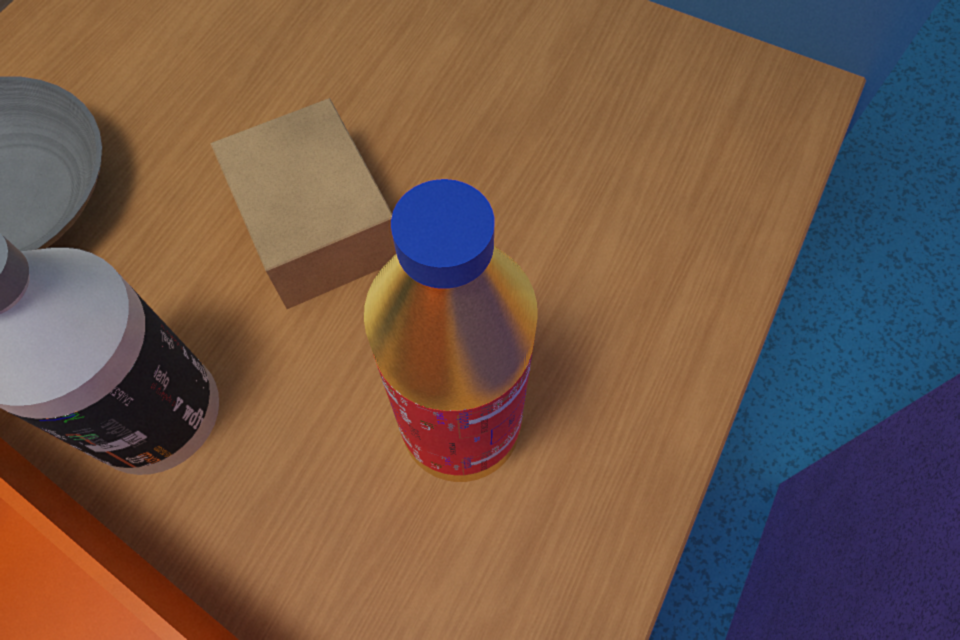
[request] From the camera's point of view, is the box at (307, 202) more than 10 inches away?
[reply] Yes
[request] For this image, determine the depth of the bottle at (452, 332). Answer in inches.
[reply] 9.4 inches
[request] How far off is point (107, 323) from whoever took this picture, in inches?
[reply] 11.3 inches
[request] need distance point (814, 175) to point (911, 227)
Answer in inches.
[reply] 43.3 inches
